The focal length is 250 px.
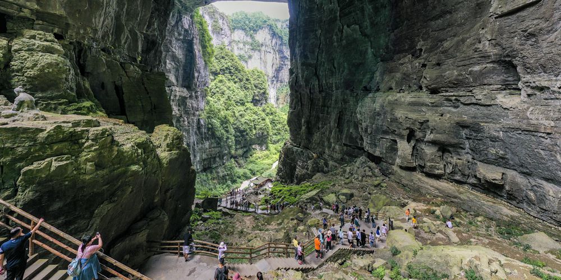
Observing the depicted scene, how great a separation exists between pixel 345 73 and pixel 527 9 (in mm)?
16335

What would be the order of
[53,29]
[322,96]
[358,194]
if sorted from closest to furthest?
[53,29] → [358,194] → [322,96]

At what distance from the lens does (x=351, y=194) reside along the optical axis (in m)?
20.5

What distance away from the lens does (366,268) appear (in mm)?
11141

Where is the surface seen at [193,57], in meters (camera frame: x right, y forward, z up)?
(-15.34, 44.97, 14.55)

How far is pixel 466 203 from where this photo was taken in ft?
49.7

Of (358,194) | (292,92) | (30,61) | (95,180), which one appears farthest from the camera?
(292,92)

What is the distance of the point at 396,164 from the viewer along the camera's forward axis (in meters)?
20.7

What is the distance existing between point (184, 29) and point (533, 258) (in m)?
47.9

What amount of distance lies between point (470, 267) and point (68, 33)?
22.0 meters

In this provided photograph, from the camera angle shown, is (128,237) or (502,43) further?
(502,43)

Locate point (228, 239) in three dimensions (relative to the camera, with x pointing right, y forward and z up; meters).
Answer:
(-3.37, 16.33, -6.44)

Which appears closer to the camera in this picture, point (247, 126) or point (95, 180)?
point (95, 180)

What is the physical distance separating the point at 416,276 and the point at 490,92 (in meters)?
10.9

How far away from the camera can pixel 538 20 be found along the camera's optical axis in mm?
11742

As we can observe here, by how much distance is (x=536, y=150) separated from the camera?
39.0 feet

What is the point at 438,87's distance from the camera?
56.7 ft

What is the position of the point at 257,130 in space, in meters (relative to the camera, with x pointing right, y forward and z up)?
(-6.01, 67.19, 2.60)

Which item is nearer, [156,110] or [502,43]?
[502,43]

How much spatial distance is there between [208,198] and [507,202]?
2209 cm

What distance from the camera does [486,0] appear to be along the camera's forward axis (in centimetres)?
1423

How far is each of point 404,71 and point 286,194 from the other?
15.5 metres

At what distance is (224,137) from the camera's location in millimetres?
55125
